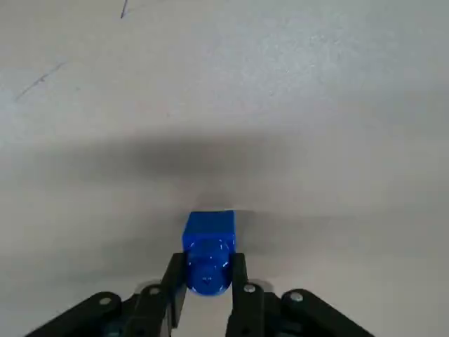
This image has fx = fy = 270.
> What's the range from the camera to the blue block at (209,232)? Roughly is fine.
6 in
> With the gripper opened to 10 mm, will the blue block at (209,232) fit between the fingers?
no
